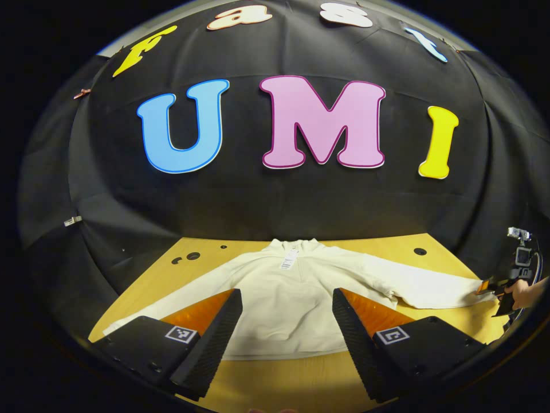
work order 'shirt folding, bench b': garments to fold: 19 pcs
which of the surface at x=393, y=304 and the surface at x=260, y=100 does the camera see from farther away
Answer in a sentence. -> Checking the surface at x=393, y=304 against the surface at x=260, y=100, the farther from the camera turns out to be the surface at x=260, y=100.
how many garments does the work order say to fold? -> the work order says to fold 19 pcs.
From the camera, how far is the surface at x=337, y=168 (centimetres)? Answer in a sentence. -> Along the camera's viewing axis, the surface at x=337, y=168 is 49 cm out.
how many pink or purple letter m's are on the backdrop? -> there's just one.
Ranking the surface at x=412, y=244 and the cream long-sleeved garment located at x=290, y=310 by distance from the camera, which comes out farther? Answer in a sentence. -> Out of the surface at x=412, y=244 and the cream long-sleeved garment located at x=290, y=310, the one further from the camera is the surface at x=412, y=244.
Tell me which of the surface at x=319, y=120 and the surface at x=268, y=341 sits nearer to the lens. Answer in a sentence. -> Comparing the surface at x=319, y=120 with the surface at x=268, y=341, the nearer to the camera is the surface at x=268, y=341.
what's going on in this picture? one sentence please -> a fisheye view from a gripper shows a cream long-sleeved top laid out on a wooden table, with black fabric behind it carrying colourful letters that spell "fast umi".
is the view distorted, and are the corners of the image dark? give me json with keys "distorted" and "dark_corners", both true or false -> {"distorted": true, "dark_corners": true}
